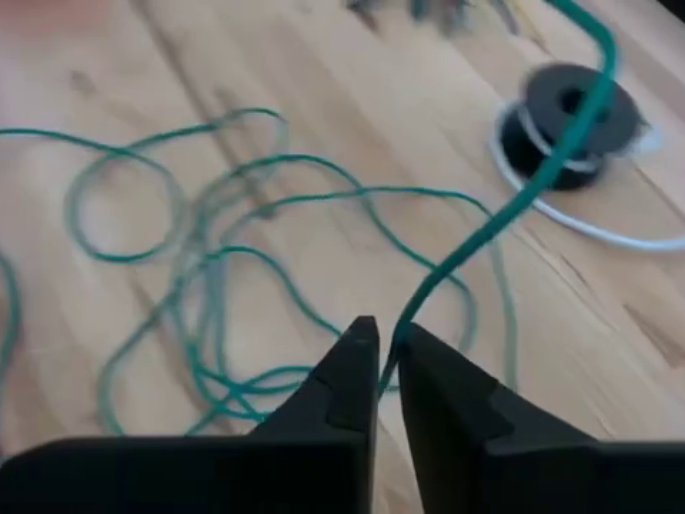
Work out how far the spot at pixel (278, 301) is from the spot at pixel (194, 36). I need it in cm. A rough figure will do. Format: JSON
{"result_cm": 19}
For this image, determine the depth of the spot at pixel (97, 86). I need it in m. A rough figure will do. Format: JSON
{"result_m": 0.27}
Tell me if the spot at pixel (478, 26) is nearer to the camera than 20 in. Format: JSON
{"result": true}
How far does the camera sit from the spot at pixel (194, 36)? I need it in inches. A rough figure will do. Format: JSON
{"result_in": 12}
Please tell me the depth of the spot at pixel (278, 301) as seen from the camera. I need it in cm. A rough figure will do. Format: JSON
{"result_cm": 22}
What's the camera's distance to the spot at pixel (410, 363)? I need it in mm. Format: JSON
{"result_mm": 88}
